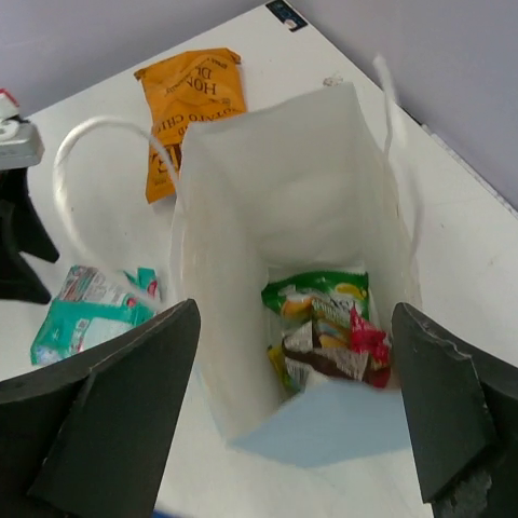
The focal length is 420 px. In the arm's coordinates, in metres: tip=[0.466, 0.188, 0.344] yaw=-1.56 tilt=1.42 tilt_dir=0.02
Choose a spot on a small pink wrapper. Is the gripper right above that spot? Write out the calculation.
Small pink wrapper: at (368, 343)
Where the gripper would land: (337, 442)
Error right in the picture ≈ 0.035 m
Error up in the picture ≈ 0.078 m
Picture right, in the arm's axes = (cos(yaw), sin(yaw)) = (cos(-1.56), sin(-1.56)) = (0.011, -1.000)
Picture up, in the arm's axes = (-sin(yaw), cos(yaw)) = (1.000, 0.011)
Move = error right × picture right + error up × picture up = 0.035 × (0.011, -1.000) + 0.078 × (1.000, 0.011) = (0.078, -0.034) m
Target = tip + move = (0.466, 0.188) + (0.078, -0.034) = (0.544, 0.154) m
Distance to move = √(0.078² + (-0.034)²) = 0.085 m
Lined up (within 0.02 m)? 0.085 ≥ 0.02, so no
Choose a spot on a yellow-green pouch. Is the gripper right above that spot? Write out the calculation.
Yellow-green pouch: at (318, 292)
Where the gripper would land: (337, 442)
Error right in the picture ≈ -0.014 m
Error up in the picture ≈ 0.137 m
Picture right, in the arm's axes = (cos(yaw), sin(yaw)) = (cos(-1.56), sin(-1.56)) = (0.011, -1.000)
Picture up, in the arm's axes = (-sin(yaw), cos(yaw)) = (1.000, 0.011)
Move = error right × picture right + error up × picture up = -0.014 × (0.011, -1.000) + 0.137 × (1.000, 0.011) = (0.137, 0.016) m
Target = tip + move = (0.466, 0.188) + (0.137, 0.016) = (0.603, 0.204) m
Distance to move = √(0.137² + 0.016²) = 0.138 m
Lined up (within 0.02 m)? 0.138 ≥ 0.02, so no
